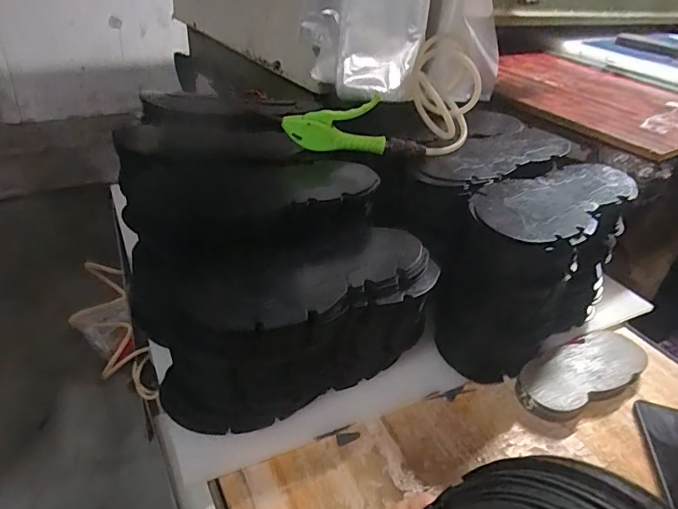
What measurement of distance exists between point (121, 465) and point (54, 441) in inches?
8.72

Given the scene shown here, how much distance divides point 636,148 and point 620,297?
0.792 ft

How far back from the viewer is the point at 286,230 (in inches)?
19.65

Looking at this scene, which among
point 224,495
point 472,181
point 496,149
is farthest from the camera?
point 496,149

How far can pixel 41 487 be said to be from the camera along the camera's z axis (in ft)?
3.771

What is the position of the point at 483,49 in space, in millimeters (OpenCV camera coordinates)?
(211, -299, 691)

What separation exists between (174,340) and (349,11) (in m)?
0.491

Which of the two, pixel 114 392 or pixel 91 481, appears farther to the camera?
pixel 114 392

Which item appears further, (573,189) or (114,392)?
(114,392)

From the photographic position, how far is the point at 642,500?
0.188m

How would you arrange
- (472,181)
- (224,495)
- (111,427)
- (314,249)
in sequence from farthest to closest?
(111,427) > (472,181) > (314,249) > (224,495)

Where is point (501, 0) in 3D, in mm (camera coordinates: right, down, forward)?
(358, -559, 1043)

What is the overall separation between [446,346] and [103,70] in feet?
6.832

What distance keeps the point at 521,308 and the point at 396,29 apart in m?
0.408

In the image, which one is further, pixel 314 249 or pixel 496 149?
pixel 496 149

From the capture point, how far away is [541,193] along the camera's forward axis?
56.0cm

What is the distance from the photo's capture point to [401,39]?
64.8 cm

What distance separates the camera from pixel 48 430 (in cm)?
125.6

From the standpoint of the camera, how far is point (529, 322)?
0.521 m

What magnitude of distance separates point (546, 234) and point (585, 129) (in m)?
0.416

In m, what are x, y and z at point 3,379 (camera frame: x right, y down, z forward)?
(-0.949, 0.353, 1.338)

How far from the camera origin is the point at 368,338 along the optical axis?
0.487 metres

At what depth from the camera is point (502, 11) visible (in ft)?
3.526
